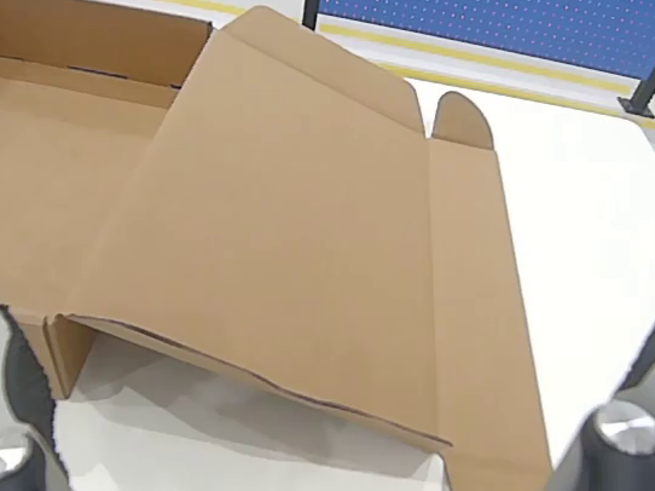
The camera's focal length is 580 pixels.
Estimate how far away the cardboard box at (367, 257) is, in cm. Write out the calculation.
Physical size ≈ 26.9 cm
Edge pixels: (149, 148), (528, 338)
Apparent size = √((528 - 149)² + (338 - 148)²) = 424 px
Depth = focal length · physical size / apparent size = 580 · 26.9 / 424 = 36.8 cm
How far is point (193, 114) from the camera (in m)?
0.38
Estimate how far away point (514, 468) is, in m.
0.31
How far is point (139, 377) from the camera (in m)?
0.32
